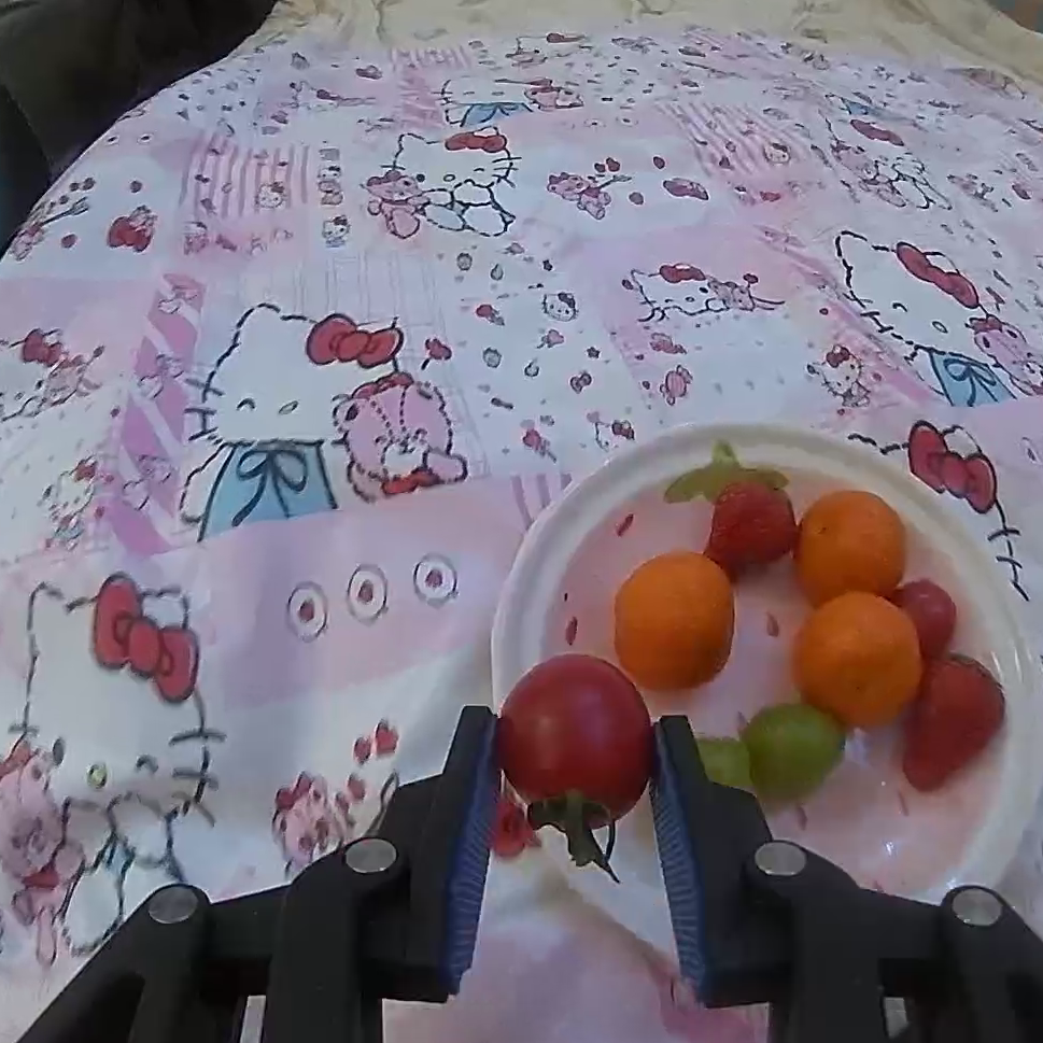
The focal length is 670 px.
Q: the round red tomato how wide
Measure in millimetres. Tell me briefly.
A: That'd be about 27 millimetres.
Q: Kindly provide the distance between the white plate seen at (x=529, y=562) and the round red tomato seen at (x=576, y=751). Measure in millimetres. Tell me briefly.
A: Approximately 108 millimetres.
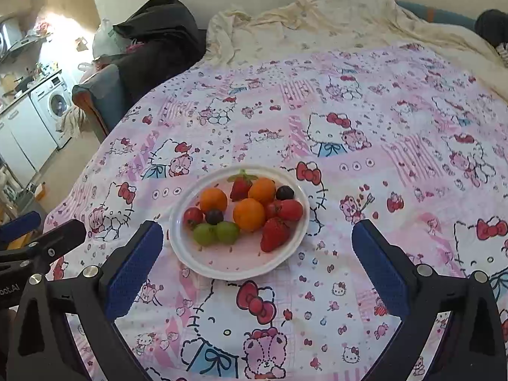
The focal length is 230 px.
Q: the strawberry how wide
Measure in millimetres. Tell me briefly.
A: That'd be about 34 millimetres.
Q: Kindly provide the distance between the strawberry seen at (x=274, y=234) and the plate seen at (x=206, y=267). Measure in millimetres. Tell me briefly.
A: Approximately 95 millimetres.
